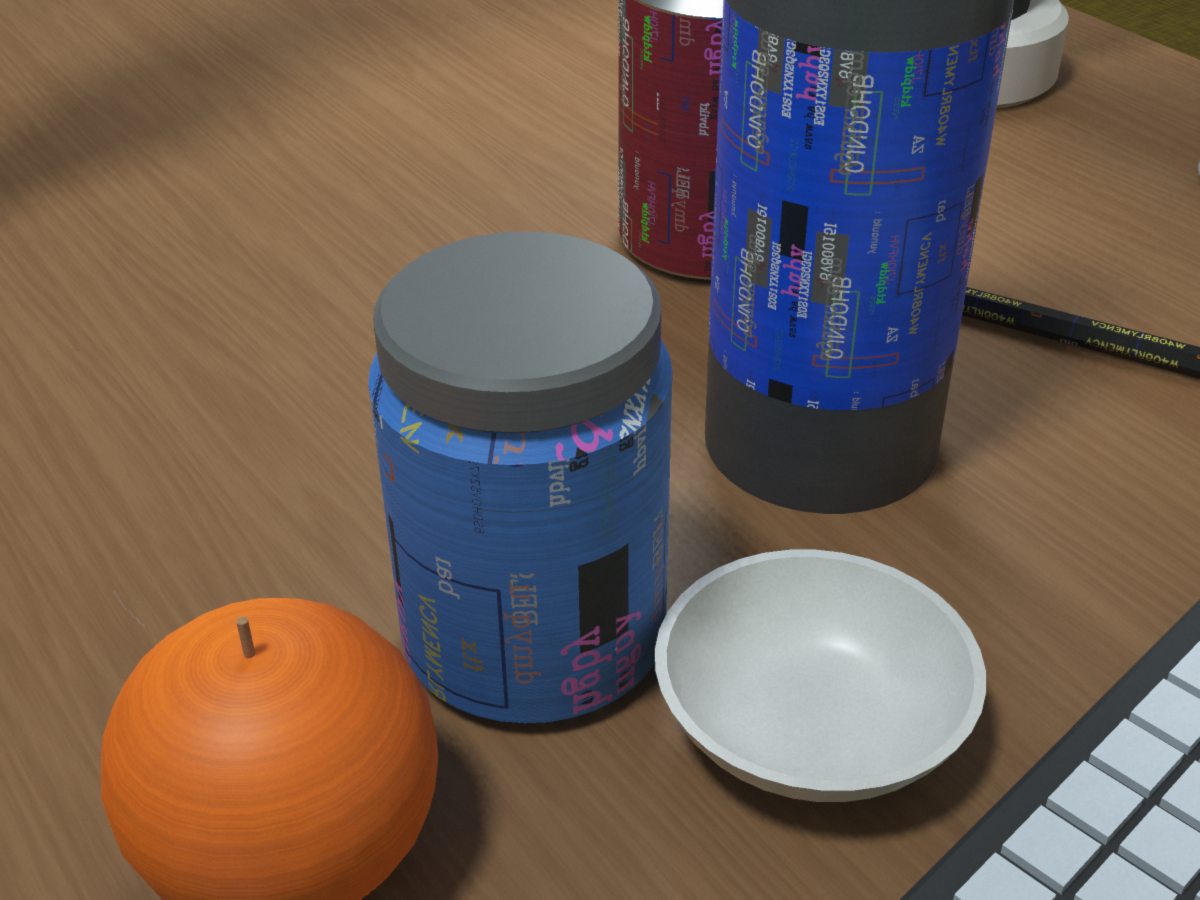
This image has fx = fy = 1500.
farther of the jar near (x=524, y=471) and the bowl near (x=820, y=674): the bowl
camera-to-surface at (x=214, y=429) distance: 50 centimeters
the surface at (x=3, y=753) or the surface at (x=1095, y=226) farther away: the surface at (x=1095, y=226)
